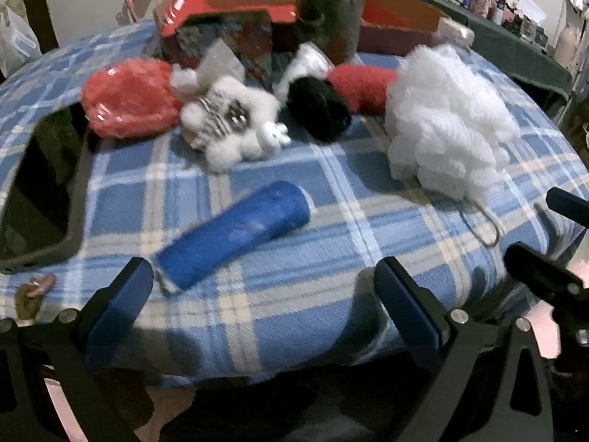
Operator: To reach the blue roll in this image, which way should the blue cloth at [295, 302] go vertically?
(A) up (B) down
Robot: (A) up
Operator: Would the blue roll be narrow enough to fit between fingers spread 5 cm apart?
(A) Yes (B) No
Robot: (A) Yes
